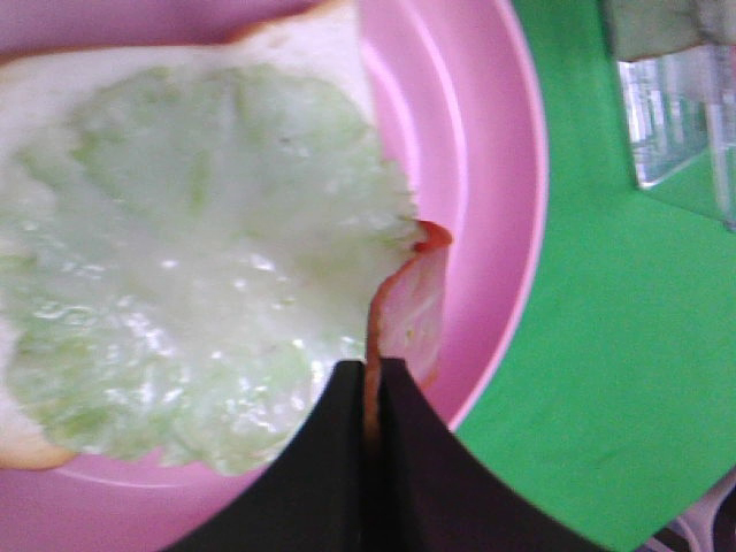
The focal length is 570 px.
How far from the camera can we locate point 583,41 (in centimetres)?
22.3

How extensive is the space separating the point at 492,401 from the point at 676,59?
0.153m

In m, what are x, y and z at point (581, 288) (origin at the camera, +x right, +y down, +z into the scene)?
(0.097, 0.017, 0.256)

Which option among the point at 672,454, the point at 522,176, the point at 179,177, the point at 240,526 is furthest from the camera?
the point at 672,454

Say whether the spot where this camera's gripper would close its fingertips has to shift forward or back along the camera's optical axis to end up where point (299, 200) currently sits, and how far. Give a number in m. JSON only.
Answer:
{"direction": "forward", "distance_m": 0.037}

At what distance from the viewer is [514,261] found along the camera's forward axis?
0.196 metres

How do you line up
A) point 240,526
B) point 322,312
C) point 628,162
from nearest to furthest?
point 240,526
point 322,312
point 628,162

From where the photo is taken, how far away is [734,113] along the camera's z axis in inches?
7.84

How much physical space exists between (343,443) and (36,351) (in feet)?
0.305

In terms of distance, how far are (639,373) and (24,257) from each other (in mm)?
277

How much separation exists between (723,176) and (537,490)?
166 mm

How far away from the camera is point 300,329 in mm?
167

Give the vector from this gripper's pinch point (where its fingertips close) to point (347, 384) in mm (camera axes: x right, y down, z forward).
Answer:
(-3, -7, -18)

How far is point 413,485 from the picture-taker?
7.3cm

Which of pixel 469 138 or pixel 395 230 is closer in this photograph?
pixel 395 230

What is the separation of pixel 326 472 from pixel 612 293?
225mm

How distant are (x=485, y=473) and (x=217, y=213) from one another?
0.099 m

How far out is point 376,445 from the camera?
98 mm

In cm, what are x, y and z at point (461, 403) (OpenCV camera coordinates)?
(3.3, 5.3, 19.8)

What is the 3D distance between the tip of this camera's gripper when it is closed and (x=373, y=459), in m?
0.024

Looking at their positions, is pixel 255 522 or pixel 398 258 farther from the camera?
pixel 398 258

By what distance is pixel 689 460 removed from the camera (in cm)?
33.5

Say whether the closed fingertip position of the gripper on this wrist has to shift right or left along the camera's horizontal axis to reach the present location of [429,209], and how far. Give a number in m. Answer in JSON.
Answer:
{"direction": "right", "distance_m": 0.022}

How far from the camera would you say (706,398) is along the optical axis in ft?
1.070

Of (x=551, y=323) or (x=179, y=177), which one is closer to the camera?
(x=179, y=177)

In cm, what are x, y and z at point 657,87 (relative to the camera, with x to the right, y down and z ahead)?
(12.2, -6.8, 24.0)

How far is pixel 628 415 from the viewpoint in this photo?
296 mm
